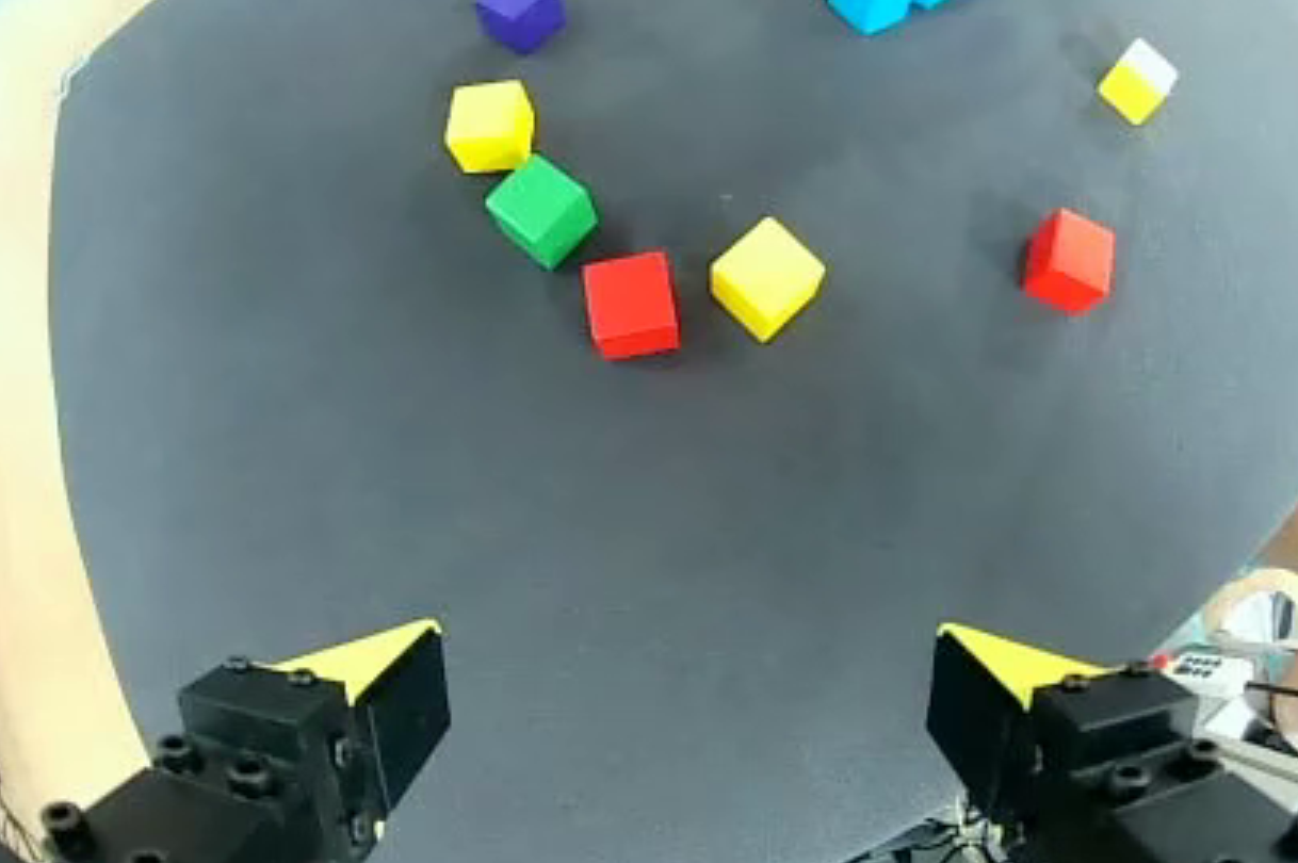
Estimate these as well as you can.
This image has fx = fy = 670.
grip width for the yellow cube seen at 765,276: 1.4 in
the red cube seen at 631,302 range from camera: 9.4 in
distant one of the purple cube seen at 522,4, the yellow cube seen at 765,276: The purple cube
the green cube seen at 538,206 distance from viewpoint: 9.8 in
